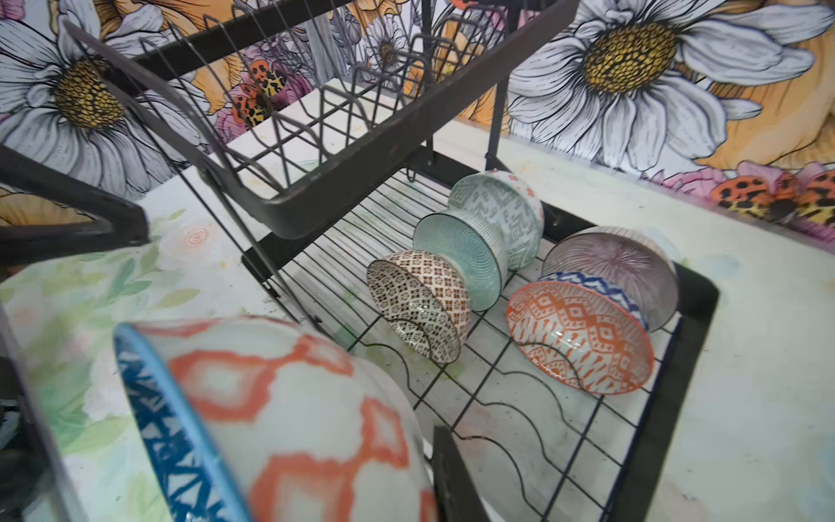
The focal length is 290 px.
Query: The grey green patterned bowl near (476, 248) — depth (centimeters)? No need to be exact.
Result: 28cm
